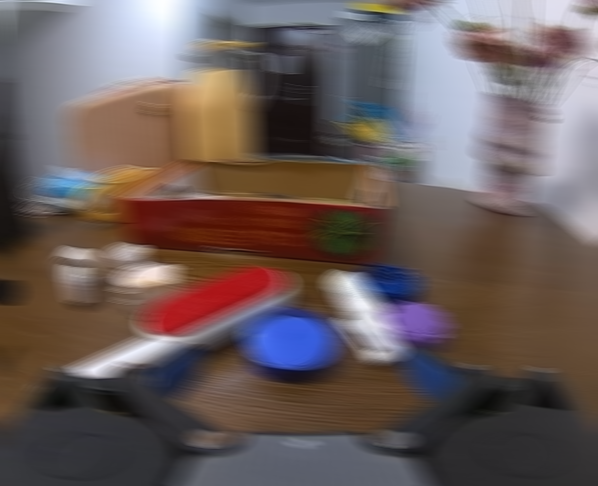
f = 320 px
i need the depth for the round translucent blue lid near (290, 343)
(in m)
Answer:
roughly 0.22 m
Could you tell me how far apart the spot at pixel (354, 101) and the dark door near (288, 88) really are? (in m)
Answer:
roughly 1.89 m
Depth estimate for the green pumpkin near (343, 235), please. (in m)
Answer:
roughly 0.33 m
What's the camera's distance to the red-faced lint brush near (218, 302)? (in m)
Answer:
roughly 0.24 m
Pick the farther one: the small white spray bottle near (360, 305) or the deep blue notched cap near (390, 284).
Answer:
the deep blue notched cap
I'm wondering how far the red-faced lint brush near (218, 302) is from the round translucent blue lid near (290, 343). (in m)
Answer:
roughly 0.07 m
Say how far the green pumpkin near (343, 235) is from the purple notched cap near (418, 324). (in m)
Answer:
roughly 0.13 m
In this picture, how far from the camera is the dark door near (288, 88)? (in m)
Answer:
roughly 4.30 m
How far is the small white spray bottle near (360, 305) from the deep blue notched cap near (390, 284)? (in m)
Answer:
roughly 0.06 m
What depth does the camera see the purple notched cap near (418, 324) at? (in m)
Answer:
roughly 0.23 m
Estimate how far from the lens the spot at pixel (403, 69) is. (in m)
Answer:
roughly 2.41 m
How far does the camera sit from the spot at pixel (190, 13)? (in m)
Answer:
roughly 2.34 m
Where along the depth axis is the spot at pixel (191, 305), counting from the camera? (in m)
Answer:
roughly 0.24 m
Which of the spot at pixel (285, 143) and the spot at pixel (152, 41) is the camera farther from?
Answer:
the spot at pixel (285, 143)
